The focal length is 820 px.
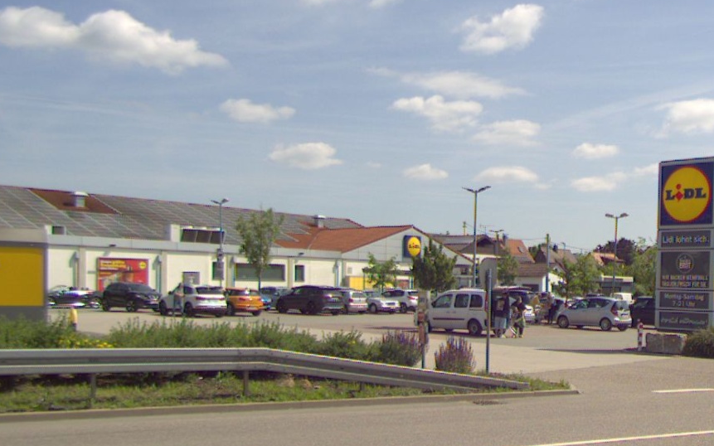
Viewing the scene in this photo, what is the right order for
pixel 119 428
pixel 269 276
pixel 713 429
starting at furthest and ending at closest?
1. pixel 269 276
2. pixel 119 428
3. pixel 713 429

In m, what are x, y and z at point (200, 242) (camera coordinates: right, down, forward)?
(-10.97, 1.49, 62.50)

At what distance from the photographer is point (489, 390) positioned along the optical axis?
13.1 meters

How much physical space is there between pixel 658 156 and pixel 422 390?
53.9ft

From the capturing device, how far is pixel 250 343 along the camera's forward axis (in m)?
12.2

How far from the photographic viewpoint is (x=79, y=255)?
57.1 metres

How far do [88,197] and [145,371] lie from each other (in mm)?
65214

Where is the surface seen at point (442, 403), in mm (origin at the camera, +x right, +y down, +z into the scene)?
(1232, 2500, 11644)

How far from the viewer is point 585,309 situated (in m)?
38.9

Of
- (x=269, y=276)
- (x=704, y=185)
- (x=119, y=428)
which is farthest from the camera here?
(x=269, y=276)

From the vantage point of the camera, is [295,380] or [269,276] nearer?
[295,380]

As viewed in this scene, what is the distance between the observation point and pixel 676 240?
2506cm

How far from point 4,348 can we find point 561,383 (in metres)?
8.30

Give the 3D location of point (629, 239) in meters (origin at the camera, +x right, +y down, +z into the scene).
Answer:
(17.12, 0.83, 49.77)

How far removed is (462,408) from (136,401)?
4332 millimetres

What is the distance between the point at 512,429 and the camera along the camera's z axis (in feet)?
30.9

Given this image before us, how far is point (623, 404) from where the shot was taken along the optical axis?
11.3 metres

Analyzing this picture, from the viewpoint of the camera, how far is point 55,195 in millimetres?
73023

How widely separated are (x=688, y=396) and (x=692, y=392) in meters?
0.60

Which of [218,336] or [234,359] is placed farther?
[218,336]

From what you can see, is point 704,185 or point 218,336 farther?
point 704,185

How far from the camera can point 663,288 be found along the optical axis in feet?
83.1

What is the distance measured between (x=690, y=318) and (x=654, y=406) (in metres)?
14.8
